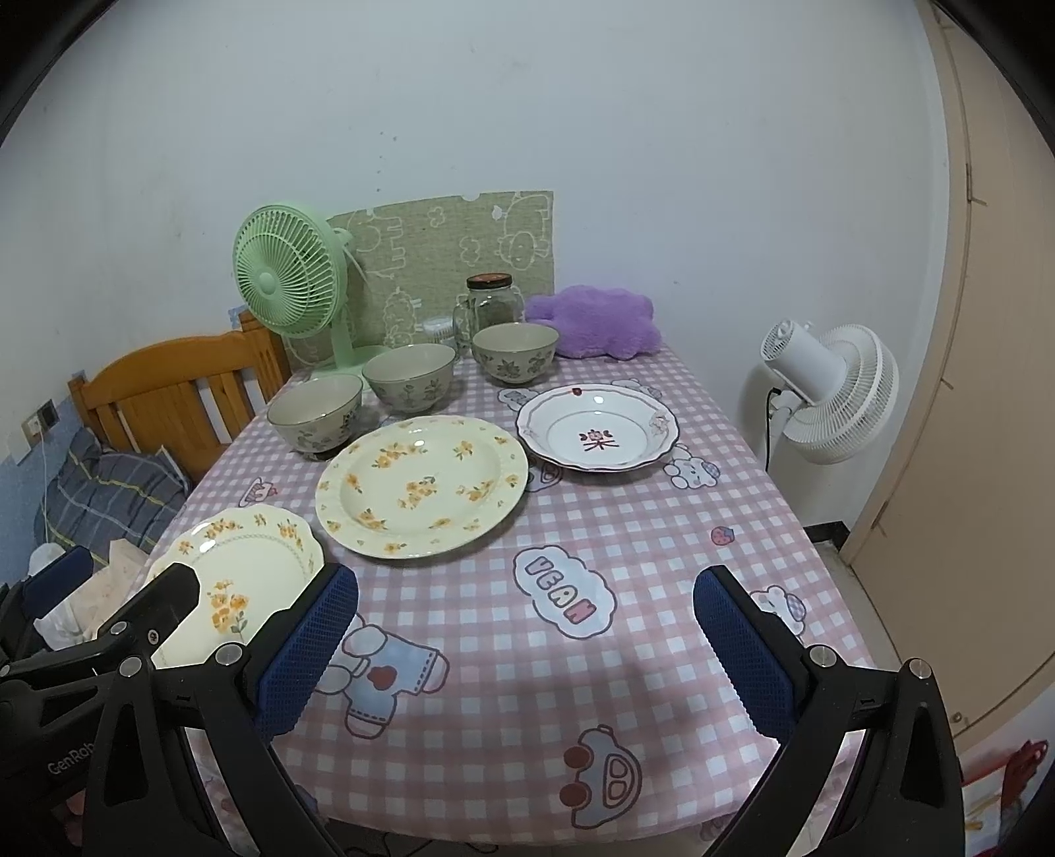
Q1. The length of the purple plush cushion is what (centimeters)?
A1. 21.8 cm

Q2. Which is farther out, the round cream floral plate at pixel [422, 486] or the white floor fan?
A2. The white floor fan

Q3. Find the distance between the purple plush cushion and the camera. Answer in centimeters.
A3. 63.1 cm

Q4. Measure how far the round cream floral plate at pixel [422, 486] and the purple plush cushion at pixel [599, 322] are from each other. Answer in centimeters.
A4. 40.3 cm

